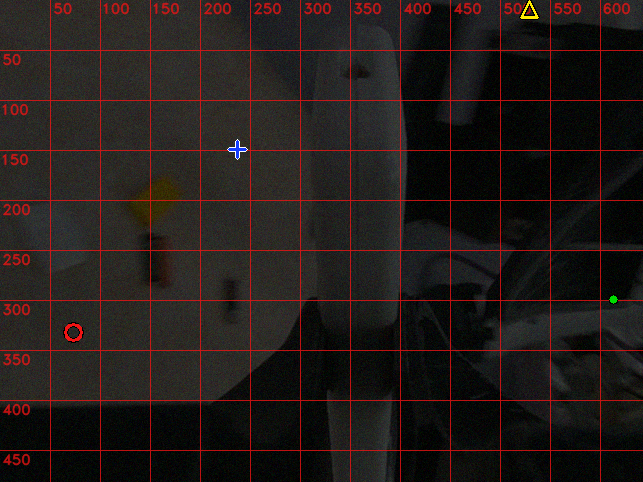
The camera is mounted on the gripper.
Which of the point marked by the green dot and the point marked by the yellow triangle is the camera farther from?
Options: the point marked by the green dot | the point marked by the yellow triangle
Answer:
the point marked by the yellow triangle
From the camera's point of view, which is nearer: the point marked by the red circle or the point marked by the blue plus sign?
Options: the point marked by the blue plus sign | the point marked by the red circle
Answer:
the point marked by the red circle
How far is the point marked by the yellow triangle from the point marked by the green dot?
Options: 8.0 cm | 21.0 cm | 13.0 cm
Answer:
13.0 cm
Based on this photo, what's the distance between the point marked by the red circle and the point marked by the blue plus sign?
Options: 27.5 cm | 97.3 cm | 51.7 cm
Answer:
27.5 cm
